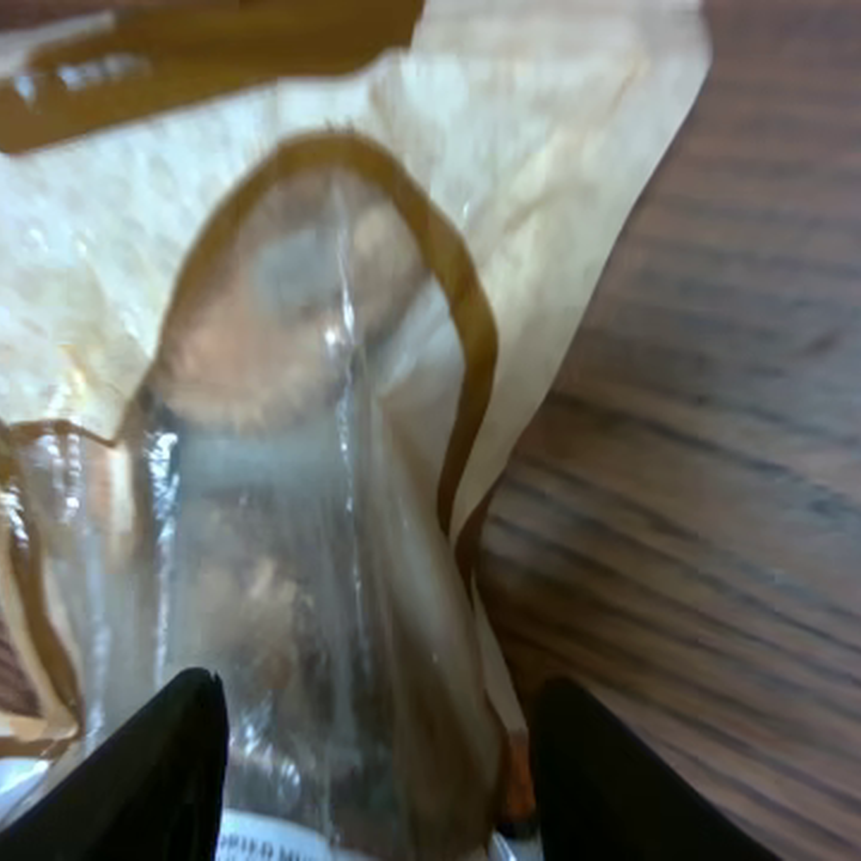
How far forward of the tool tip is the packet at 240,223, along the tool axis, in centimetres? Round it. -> 4 centimetres
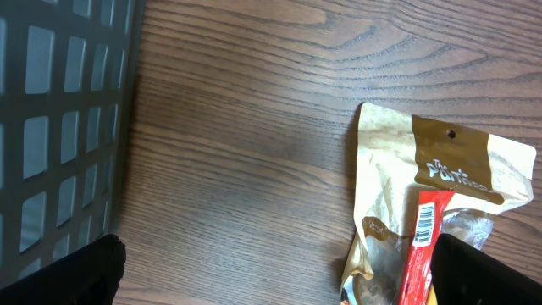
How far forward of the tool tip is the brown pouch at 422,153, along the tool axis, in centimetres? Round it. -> 12 centimetres
